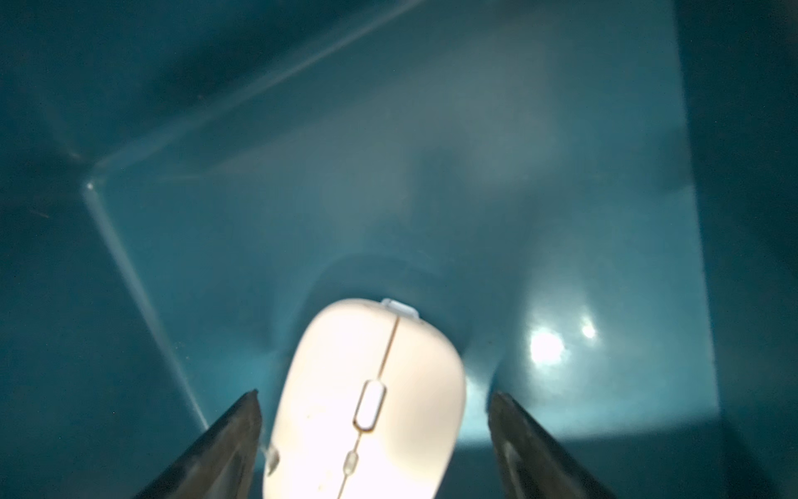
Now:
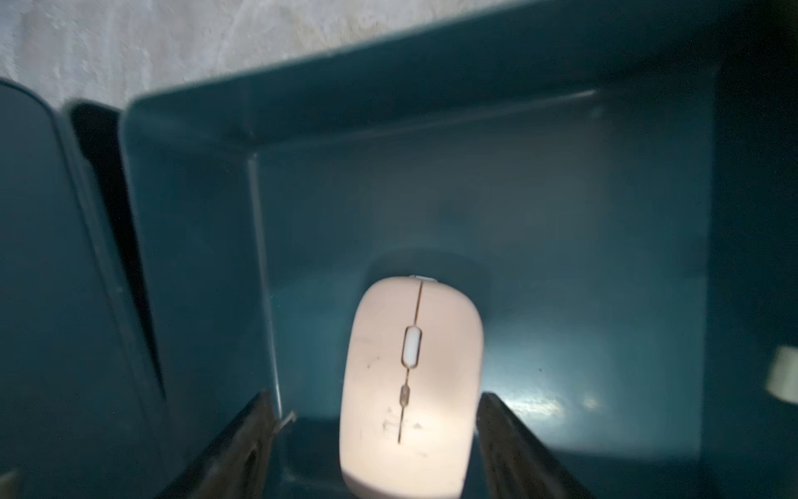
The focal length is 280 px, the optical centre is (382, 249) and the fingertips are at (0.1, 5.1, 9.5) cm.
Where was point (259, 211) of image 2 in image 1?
[126, 251]
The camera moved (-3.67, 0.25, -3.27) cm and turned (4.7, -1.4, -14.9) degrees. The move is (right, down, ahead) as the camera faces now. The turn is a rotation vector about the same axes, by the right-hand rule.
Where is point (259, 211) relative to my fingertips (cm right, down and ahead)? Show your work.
In image 1: (126, 251)
Lens distortion: small
Without the rotation = (126, 251) rotated by (-4.7, 1.4, 14.9) degrees = (144, 210)
Disparity in x = 144 − 259 = -115 px
Pixels from centre = 144 − 382 = -238 px
Depth = (focal length × move right − pixels from centre × move ahead) / disparity = (280 × (-3.67) − (-238) × (-3.27)) / (-115) = (-1027.6 − 778.26) / (-115) = -1805.86 / (-115) = 15.7 cm
Right of the camera = (x − centre x) × depth / focal length = (259 − 382) × 15.7 / 280 = -6.9 cm
Down from the camera = (y − centre y) × depth / focal length = (211 − 249) × 15.7 / 280 = -2.1 cm
From the fingertips = (right, down, depth) − fingertips = (-6.9, -2.1, 15.7) − (0.1, 5.1, 9.5) = (-7.0, -7.2, 6.2) cm
Between the fingers? no
